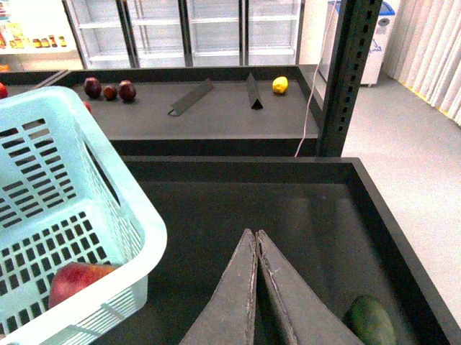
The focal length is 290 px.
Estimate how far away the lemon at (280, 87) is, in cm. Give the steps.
True size ≈ 8.5 cm
Edges: (280, 76), (280, 95)
Size in pixels = 95 - 76 = 19 px
Distance from the camera = focal length · true size / size in pixels = 290 · 8.5 / 19 = 129.7 cm
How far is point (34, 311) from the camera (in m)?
0.373
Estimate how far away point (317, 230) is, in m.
0.633
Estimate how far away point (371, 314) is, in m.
0.428
